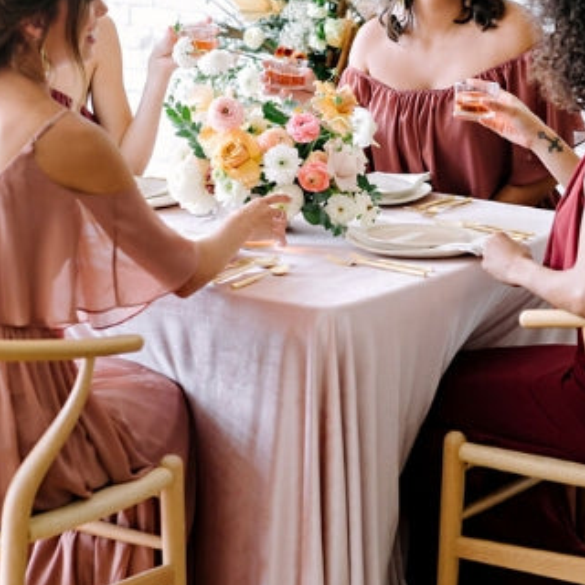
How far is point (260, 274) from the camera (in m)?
2.916
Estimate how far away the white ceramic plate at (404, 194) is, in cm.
349.2
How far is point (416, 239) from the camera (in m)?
3.143
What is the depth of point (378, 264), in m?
2.980
